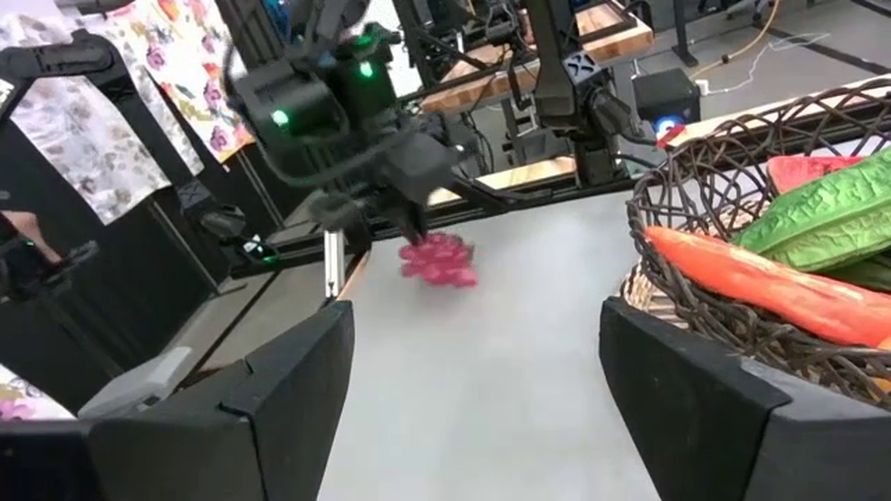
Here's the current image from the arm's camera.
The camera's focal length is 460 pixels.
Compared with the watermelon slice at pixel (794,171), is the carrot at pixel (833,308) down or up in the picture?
down
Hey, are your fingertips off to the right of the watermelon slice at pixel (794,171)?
nope
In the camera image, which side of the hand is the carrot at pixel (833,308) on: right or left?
right
